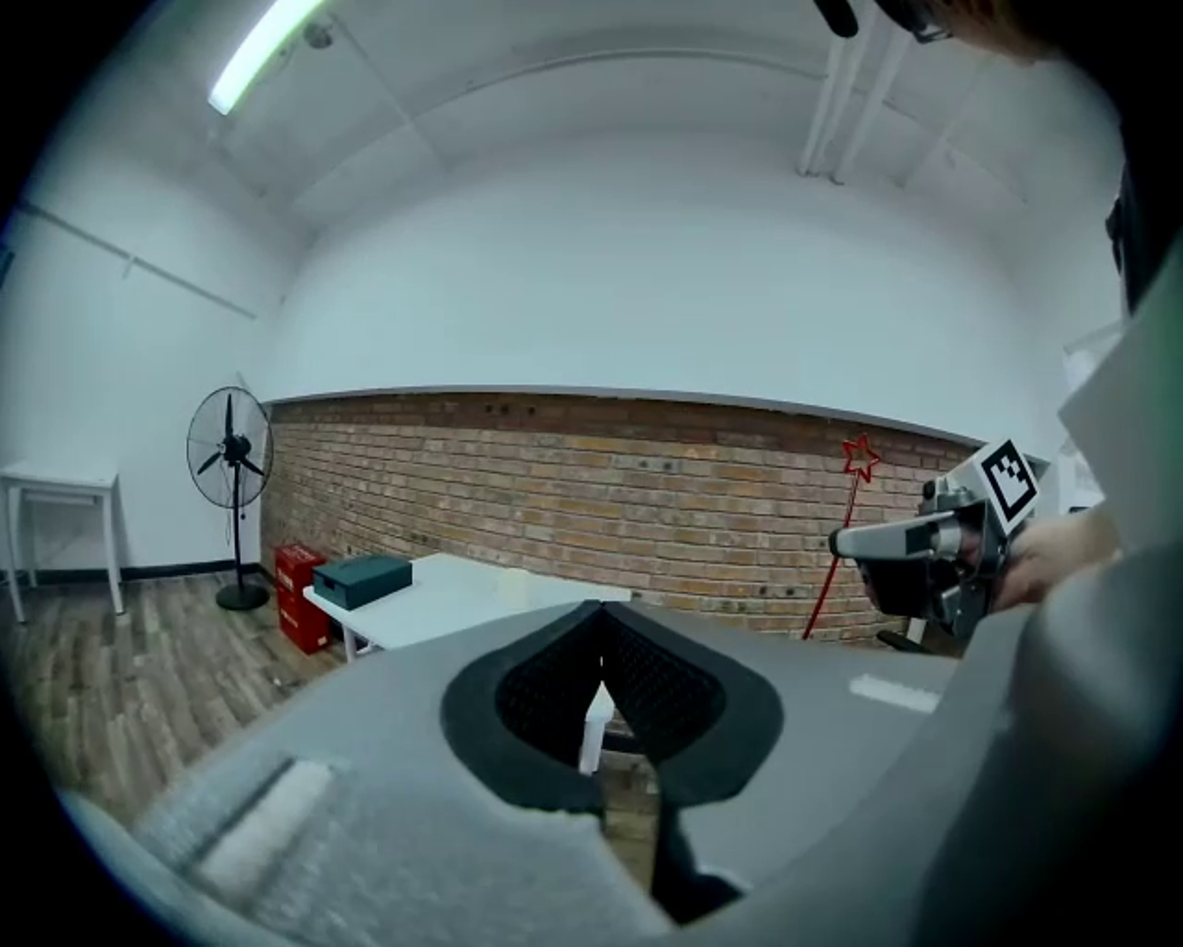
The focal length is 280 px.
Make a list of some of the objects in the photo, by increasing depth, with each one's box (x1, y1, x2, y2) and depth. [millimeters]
dark green box: [312, 555, 412, 610]; 502 mm
white table: [303, 553, 632, 773]; 710 mm

